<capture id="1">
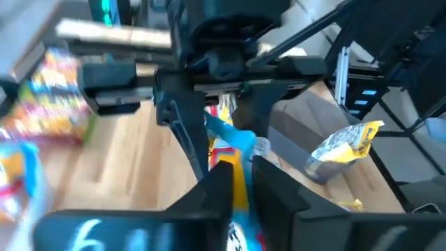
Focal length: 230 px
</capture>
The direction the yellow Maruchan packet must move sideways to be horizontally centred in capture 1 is left.
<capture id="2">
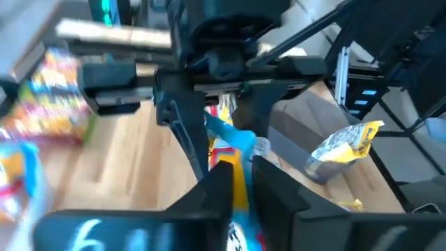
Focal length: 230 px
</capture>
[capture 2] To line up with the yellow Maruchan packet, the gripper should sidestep right.
